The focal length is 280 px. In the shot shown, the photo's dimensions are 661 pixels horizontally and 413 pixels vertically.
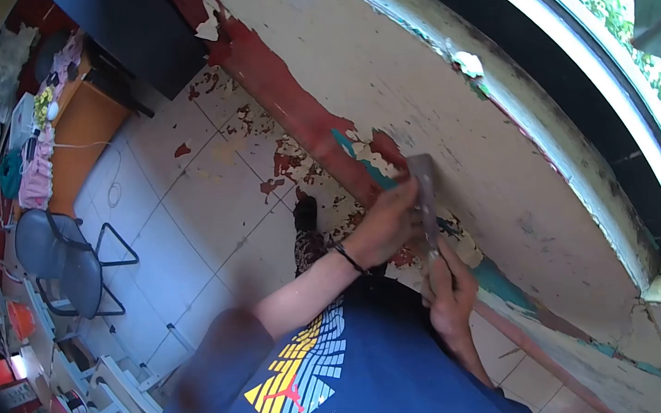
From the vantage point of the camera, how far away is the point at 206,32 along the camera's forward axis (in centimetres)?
61.1

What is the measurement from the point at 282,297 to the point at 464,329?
25.5cm

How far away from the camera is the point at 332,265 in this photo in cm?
38.2

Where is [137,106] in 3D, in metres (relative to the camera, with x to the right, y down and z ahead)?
(-1.526, -0.704, 1.704)

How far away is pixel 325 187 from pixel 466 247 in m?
1.15

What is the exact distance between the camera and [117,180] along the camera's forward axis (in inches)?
65.50

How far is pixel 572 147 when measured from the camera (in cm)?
13.0

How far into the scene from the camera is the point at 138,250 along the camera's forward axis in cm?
161.5

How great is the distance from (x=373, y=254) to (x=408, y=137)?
0.16 m

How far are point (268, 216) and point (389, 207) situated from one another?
1261 millimetres

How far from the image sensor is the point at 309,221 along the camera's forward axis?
60.10 inches

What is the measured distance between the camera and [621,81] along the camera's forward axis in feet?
0.30

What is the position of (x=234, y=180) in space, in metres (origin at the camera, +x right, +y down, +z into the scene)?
(-0.561, -0.142, 1.570)

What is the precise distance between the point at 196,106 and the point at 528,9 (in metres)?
1.92

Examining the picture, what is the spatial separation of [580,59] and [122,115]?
2.49m

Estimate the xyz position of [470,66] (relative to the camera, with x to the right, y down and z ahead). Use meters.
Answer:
(0.080, -0.083, 0.136)

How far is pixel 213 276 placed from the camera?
155.8 cm

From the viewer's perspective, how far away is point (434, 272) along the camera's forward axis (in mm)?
325
